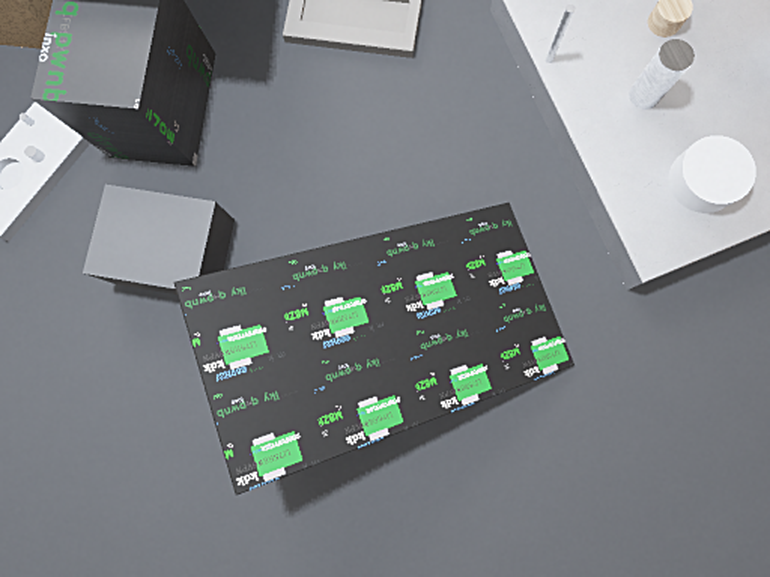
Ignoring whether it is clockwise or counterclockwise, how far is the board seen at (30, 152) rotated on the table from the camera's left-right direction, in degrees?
54
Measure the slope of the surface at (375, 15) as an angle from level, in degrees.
0
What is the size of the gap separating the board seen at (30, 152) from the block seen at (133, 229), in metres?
0.053
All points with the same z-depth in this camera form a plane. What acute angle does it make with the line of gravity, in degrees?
80
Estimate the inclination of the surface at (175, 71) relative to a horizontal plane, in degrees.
90
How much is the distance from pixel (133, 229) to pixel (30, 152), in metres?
0.101
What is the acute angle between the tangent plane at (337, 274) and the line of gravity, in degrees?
68
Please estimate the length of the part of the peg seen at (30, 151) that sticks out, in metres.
0.009
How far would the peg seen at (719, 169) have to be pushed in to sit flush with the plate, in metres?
0.019
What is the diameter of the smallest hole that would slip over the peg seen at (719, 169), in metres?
0.040
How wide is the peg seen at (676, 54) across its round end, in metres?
0.019
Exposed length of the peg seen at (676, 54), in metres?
0.045
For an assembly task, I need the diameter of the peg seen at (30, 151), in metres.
0.008
